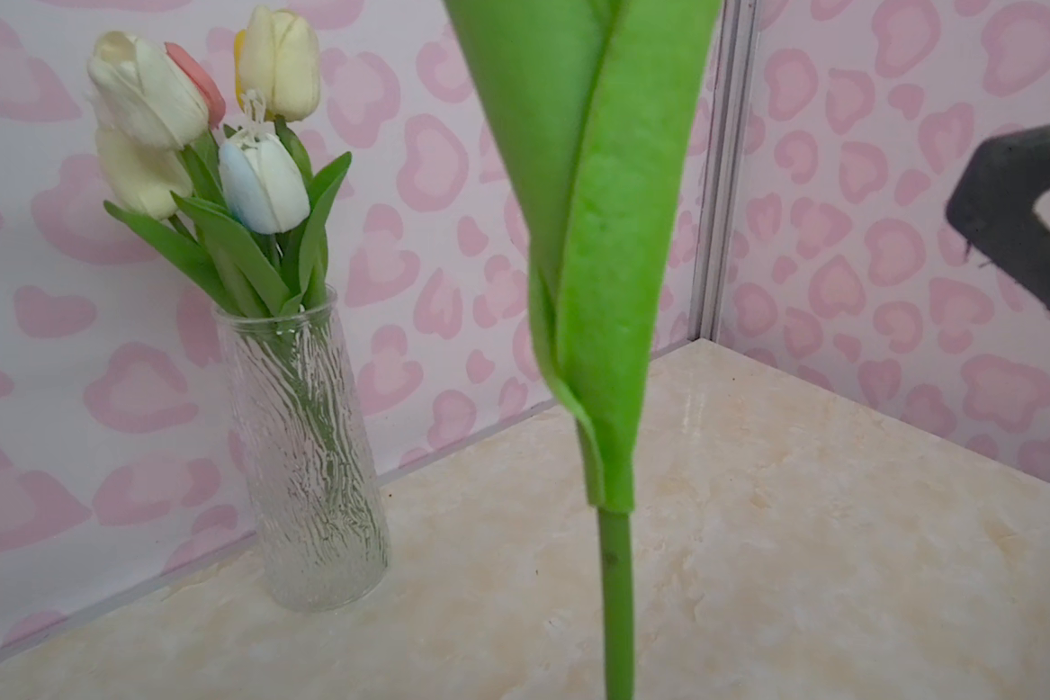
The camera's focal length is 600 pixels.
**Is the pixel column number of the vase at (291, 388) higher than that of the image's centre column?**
no

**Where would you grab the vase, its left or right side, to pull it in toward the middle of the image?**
right

